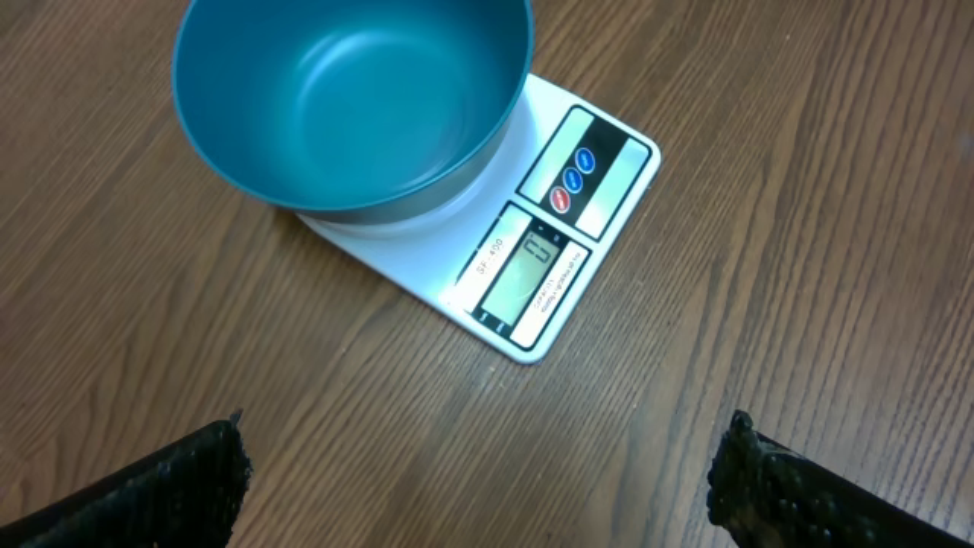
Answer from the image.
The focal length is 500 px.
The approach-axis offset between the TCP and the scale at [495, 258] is 18 cm.
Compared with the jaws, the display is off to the right.
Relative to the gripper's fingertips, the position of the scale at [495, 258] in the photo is higher.
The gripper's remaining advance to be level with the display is 18 cm.
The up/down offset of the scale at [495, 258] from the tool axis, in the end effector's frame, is 4 cm down.
